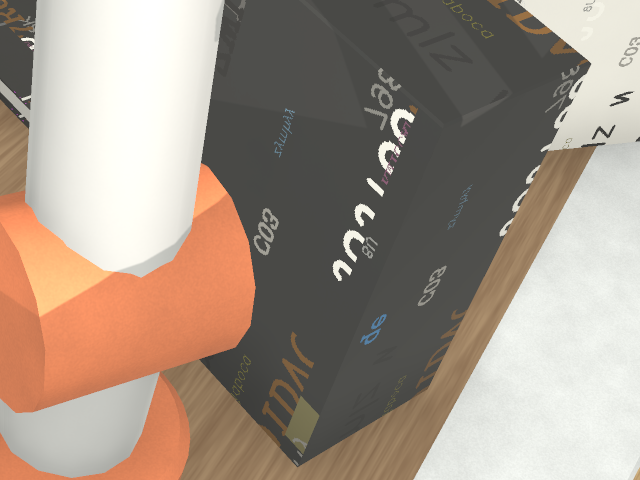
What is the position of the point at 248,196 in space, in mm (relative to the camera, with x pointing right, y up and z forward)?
(-23, 14, 458)

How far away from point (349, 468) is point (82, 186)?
18.6 cm

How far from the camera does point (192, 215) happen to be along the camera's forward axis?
377 mm

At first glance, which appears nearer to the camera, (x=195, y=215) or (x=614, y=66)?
(x=195, y=215)

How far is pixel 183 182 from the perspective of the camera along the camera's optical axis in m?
0.36

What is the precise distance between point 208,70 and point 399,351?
16.5 centimetres

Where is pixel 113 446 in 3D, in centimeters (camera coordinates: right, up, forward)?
(-6.1, -6.1, 41.9)

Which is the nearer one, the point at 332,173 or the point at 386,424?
the point at 332,173

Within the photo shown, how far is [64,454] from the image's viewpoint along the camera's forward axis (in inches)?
16.34

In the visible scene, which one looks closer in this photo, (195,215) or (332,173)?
(195,215)

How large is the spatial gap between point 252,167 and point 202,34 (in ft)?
0.39

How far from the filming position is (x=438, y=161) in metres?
0.40

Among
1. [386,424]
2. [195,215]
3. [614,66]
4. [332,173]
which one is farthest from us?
[614,66]

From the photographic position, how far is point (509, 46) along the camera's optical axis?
41.9 cm

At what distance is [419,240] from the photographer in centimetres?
42.6

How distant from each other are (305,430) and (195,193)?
5.26 inches

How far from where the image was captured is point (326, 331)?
1.483 ft

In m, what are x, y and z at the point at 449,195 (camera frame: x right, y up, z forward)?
(0.038, 0.013, 0.419)

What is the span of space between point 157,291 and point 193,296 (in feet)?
0.04

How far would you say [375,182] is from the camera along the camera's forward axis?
41.1cm

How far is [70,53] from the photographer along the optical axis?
332mm

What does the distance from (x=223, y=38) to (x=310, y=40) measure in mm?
40

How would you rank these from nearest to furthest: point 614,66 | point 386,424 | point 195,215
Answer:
point 195,215 < point 386,424 < point 614,66
